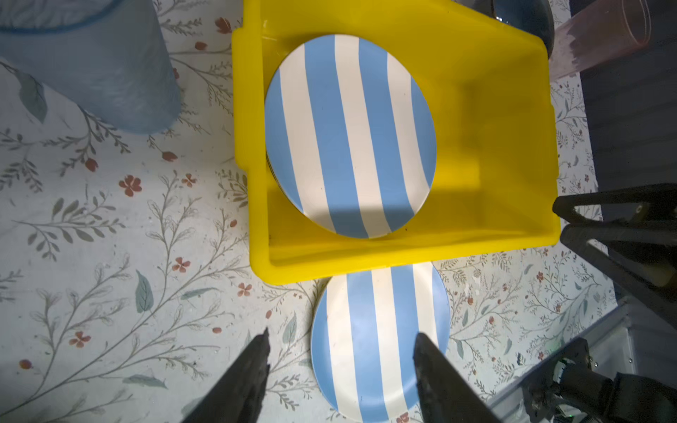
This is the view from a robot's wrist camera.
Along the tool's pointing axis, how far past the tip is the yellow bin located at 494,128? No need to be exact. Approximately 0.30 m
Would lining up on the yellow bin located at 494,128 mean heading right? Yes
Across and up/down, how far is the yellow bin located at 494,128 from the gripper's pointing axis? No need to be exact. Right by 0.24 m / up by 0.03 m
